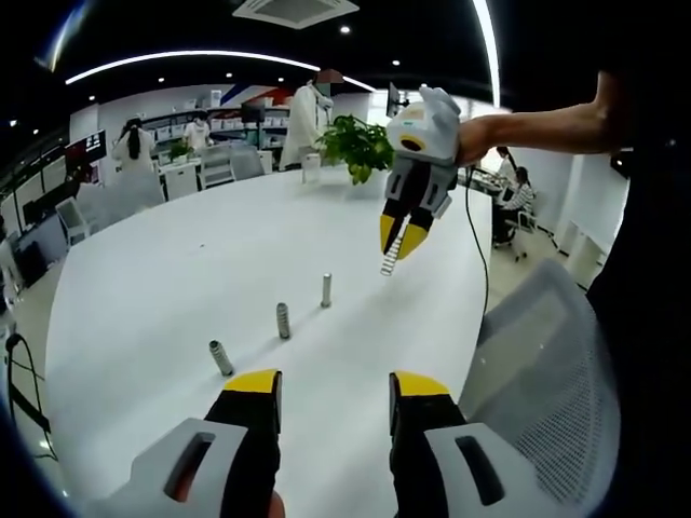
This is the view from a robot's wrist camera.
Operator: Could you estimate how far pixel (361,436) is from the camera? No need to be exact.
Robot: Roughly 186 mm
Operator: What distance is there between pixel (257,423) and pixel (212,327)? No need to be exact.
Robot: Roughly 277 mm
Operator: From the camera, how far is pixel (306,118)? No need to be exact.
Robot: Roughly 1343 mm
